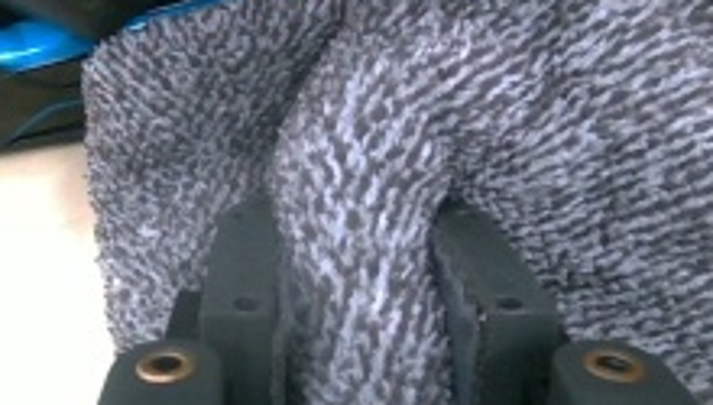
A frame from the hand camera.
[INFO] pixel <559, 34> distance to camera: 8.6 centimeters
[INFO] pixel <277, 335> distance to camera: 6.9 centimeters
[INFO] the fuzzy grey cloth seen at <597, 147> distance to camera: 8.3 centimeters
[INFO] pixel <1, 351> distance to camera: 12.1 centimeters
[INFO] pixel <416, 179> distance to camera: 8.0 centimeters
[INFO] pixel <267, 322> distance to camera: 6.7 centimeters
